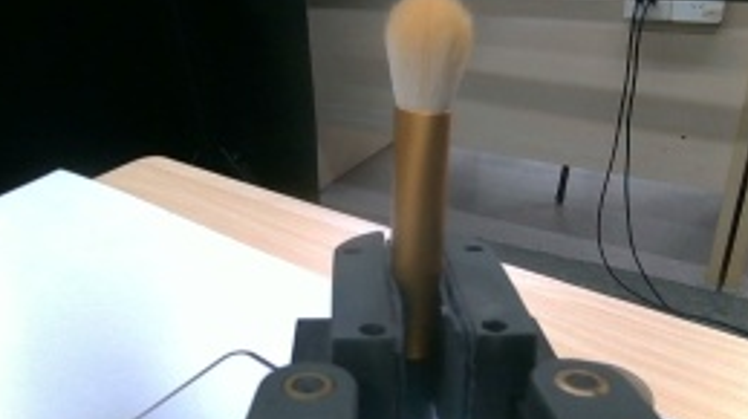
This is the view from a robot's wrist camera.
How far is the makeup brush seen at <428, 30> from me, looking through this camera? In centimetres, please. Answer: 8.0 cm
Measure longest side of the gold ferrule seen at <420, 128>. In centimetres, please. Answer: 3.5 cm
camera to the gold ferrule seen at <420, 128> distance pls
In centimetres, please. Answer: 8.4 cm
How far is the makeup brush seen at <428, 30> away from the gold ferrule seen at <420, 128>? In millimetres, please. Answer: 12 mm
